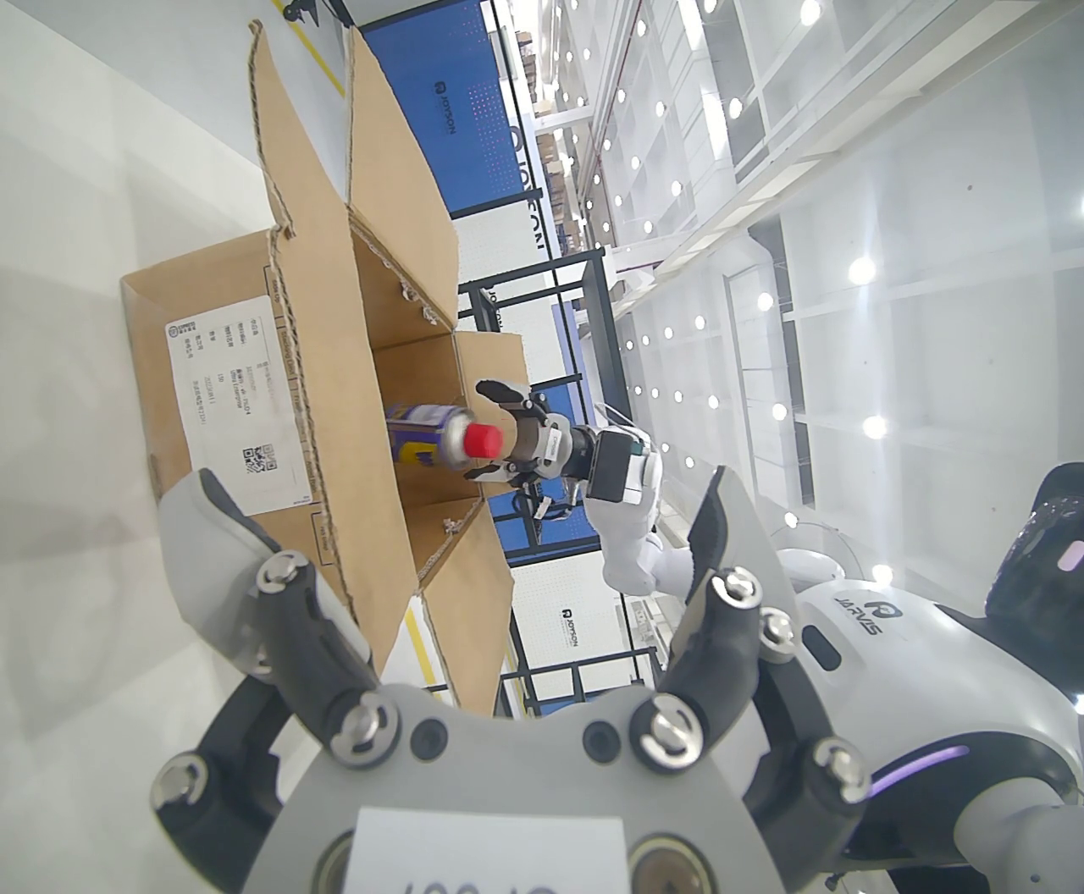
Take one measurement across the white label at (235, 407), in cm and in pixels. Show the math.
Actual size ≈ 12.7 cm
Edge pixels: (215, 309), (258, 513)
Apparent size = sqrt((258 - 215)^2 + (513 - 309)^2) = 208 px
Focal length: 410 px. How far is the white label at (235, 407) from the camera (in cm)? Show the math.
Depth = focal length * actual size / apparent size = 410 * 12.7 / 208 = 25.0 cm
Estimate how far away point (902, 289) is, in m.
3.566
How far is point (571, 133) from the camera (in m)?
5.912
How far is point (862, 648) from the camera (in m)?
0.392
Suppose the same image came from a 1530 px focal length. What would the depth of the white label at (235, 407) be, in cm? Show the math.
Depth = focal length * actual size / apparent size = 1530 * 12.7 / 208 = 93.4 cm
